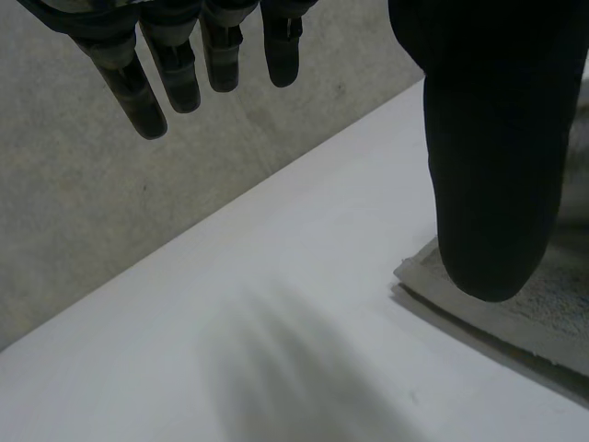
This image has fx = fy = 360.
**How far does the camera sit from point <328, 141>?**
Approx. 72.5 cm.

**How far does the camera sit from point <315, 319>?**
Approx. 30.3 cm.

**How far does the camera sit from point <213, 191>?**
Approx. 66.0 cm.

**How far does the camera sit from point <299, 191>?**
Approx. 56.2 cm.

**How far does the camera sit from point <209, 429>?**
Approx. 25.7 cm.

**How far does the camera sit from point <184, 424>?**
Approx. 27.4 cm.

